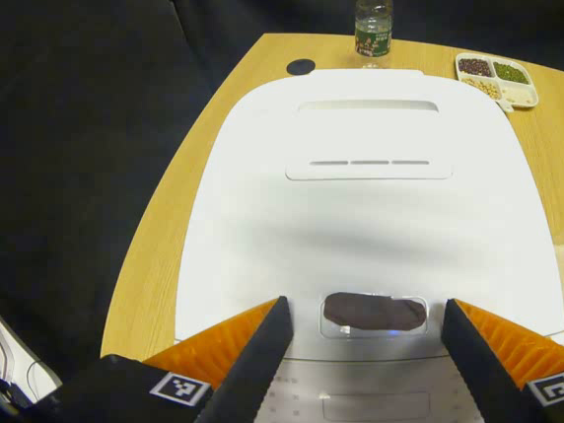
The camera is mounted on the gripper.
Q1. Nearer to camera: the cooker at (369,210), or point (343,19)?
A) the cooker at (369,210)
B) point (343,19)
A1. A)

